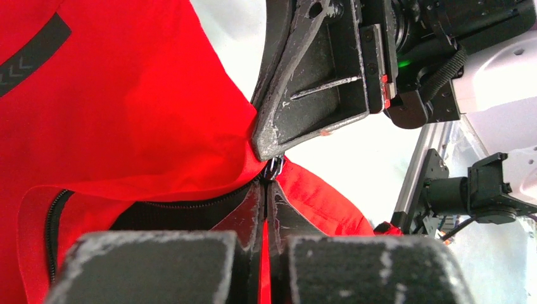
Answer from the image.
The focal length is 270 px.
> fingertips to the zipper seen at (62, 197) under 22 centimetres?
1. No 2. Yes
2
